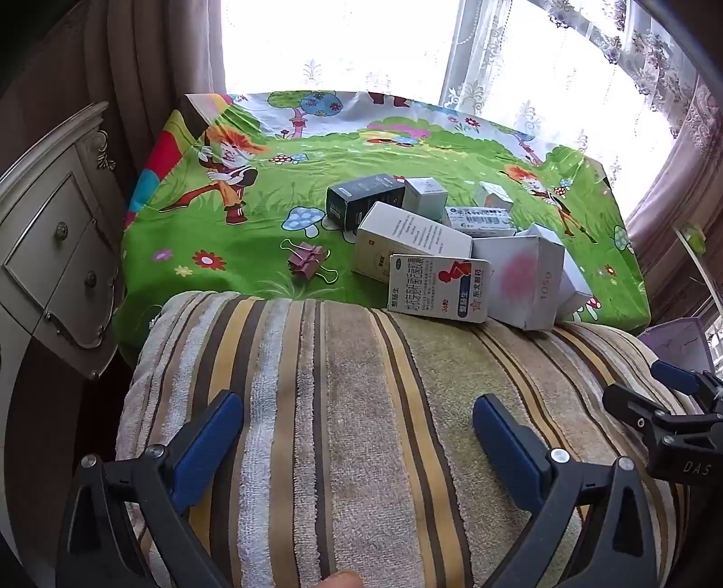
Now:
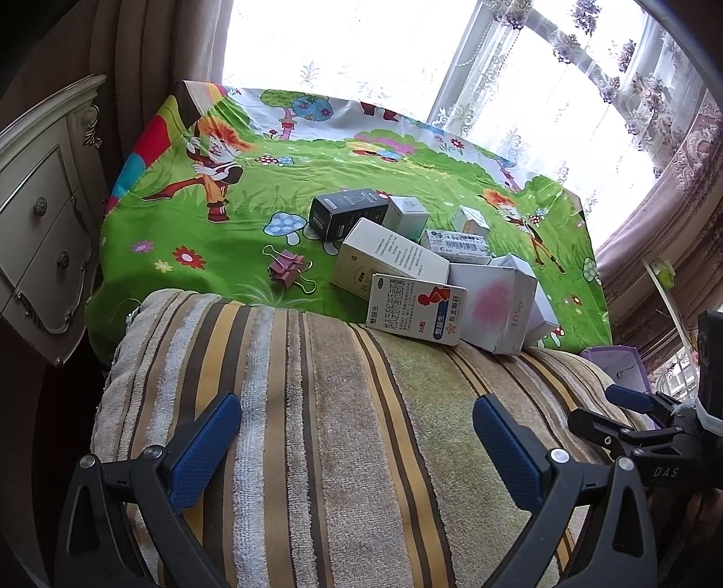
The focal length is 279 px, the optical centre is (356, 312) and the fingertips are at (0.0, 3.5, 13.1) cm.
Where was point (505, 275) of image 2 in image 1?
[529, 244]
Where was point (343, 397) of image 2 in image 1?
[356, 384]
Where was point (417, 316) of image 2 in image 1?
[440, 295]
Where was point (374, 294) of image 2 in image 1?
[393, 275]
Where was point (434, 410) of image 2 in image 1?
[457, 394]
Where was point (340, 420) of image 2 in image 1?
[352, 409]
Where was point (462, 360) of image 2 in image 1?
[489, 339]
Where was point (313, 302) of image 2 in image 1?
[335, 291]
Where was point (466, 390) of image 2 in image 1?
[494, 370]
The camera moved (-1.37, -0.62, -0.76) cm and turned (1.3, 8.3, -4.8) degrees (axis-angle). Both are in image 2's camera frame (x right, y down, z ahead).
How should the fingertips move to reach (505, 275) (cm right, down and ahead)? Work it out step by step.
Match in image 1: (529, 244)
Lens distortion: too large to triangulate
Depth ≈ 19.0 cm
Right of the camera ≈ 11.4 cm
Down from the camera ≈ -2.8 cm
Offset = (right, down, depth) − fingertips = (11.4, -2.8, 19.0) − (0.0, 3.5, 13.1) = (11.4, -6.3, 5.9) cm
Would closing now pinch that exact spot? no
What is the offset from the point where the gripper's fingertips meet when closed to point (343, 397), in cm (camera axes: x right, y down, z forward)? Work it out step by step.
Match in image 1: (356, 384)
Lens distortion: small
Without the rotation = (356, 384) rotated by (-1.3, -8.3, 4.8) degrees = (309, 390)
Shift in x = 309 − 343 = -34 px
Pixels from centre = 309 − 356 = -47 px
Depth = (focal length × move right − pixels from centre × move ahead) / shift = (279 × (-1.37) − (-47) × (-0.76)) / (-34) = (-382.23 − 35.72) / (-34) = -417.95 / (-34) = 12.3 cm
Right of the camera ≈ -0.6 cm
Down from the camera ≈ 3.9 cm
Offset = (right, down, depth) − fingertips = (-0.6, 3.9, 12.3) − (0.0, 3.5, 13.1) = (-0.6, 0.4, -0.8) cm
Would closing now pinch that exact spot? yes
